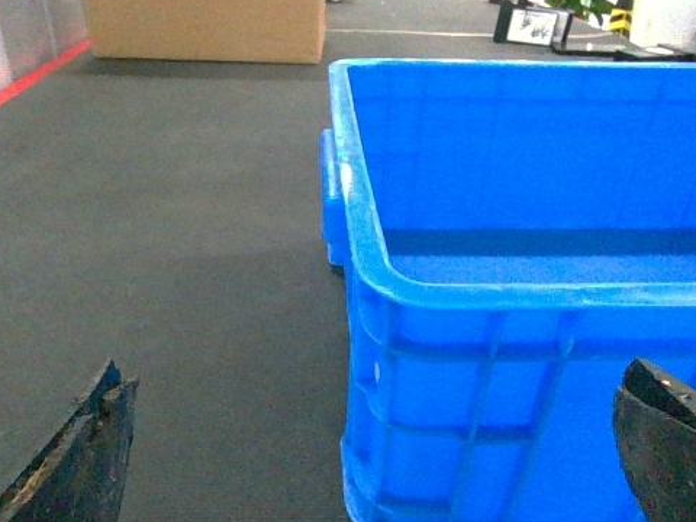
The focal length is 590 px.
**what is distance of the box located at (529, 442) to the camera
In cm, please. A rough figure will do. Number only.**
26

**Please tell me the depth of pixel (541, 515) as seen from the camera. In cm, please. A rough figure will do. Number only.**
29

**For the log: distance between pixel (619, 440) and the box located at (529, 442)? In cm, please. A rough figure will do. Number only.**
16

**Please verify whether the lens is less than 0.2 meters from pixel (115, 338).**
no

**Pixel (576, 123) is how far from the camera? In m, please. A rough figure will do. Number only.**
0.51

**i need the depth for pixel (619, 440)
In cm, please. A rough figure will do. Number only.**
11

